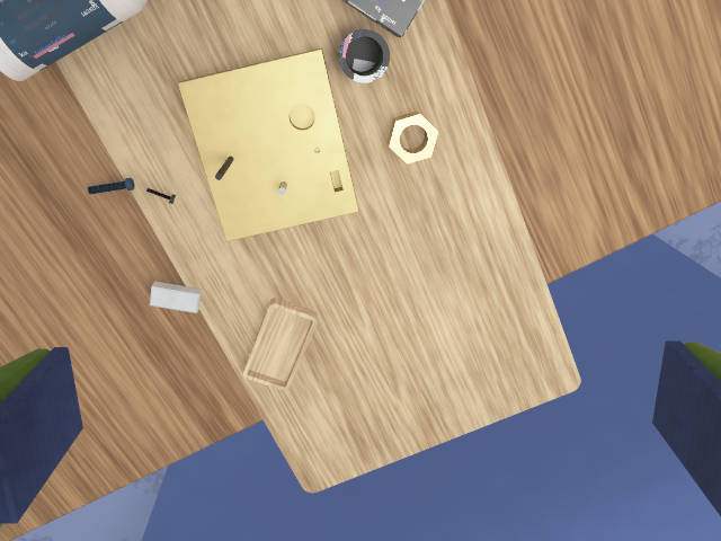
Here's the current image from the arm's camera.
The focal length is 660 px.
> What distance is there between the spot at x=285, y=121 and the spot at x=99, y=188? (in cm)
14.7 centimeters
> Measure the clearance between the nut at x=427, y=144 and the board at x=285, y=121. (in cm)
3.1 centimeters
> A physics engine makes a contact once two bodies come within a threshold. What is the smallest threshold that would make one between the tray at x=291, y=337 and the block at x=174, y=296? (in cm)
5.1 centimeters
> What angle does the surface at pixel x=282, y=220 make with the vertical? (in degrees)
90°
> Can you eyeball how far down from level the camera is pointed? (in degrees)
69°
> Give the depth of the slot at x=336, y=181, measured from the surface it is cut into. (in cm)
1.2 centimeters
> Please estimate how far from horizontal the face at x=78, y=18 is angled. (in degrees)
32°
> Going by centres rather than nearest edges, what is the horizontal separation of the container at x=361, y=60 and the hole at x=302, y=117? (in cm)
6.0 centimeters
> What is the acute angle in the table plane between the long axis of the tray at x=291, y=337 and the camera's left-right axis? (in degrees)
68°
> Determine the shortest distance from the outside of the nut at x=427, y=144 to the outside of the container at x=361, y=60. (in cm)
3.4 centimeters
